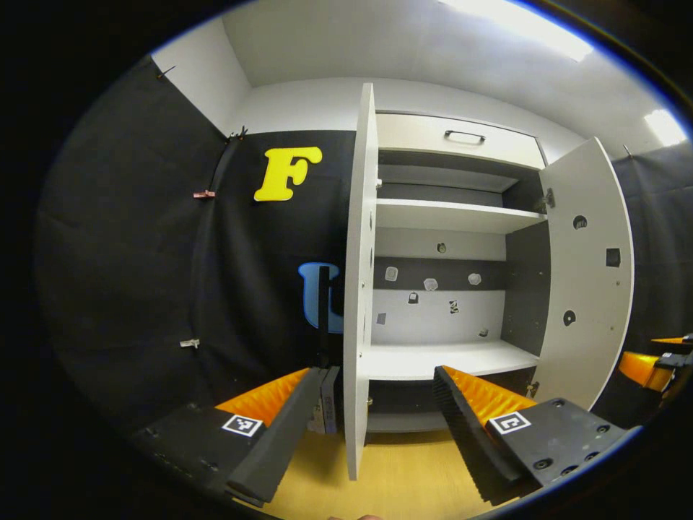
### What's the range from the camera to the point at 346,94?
839 mm

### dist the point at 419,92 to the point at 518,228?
892 mm

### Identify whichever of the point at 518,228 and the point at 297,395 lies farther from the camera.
The point at 518,228

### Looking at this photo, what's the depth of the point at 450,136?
394 mm

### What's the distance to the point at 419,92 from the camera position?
789 mm

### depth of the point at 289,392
106 mm

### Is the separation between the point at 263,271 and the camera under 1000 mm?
Yes

